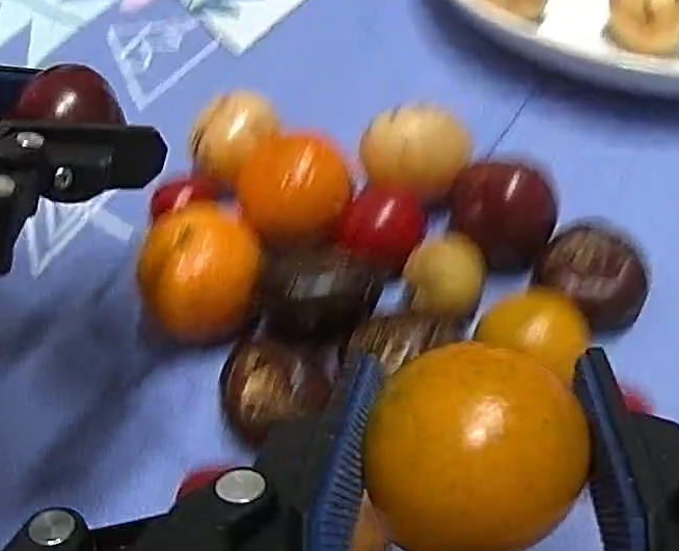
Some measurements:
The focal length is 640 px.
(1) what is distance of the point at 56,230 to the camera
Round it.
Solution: It's roughly 0.29 m from the lens.
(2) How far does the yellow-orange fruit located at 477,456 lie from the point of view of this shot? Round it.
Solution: Looks like 0.09 m.
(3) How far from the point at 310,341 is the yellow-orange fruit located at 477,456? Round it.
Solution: It comes to 0.12 m.
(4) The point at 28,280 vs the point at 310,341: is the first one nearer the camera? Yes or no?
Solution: No
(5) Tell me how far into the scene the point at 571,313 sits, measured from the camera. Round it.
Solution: Its depth is about 0.19 m.
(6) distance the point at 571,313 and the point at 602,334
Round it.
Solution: It's about 0.04 m.
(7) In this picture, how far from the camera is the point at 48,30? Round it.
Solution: It's roughly 0.40 m from the lens.
